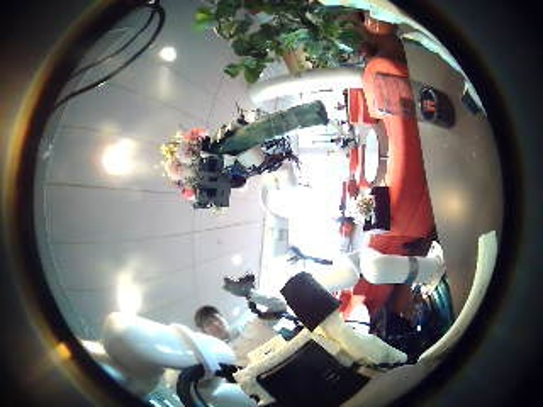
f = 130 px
Operator: Between the point at (x=156, y=256) and the point at (x=229, y=228), what's the distance in m?
Robot: ~1.48 m.
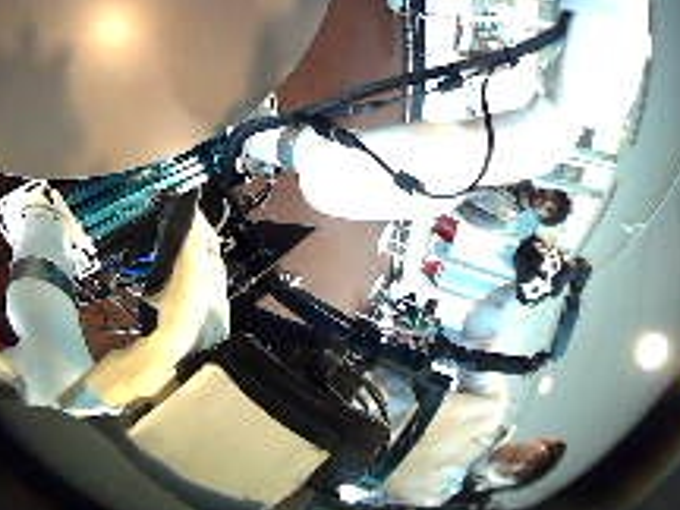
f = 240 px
Operator: Between the point at (x=363, y=29) and the point at (x=184, y=121), what's the distance in m?
Robot: ~2.05 m.
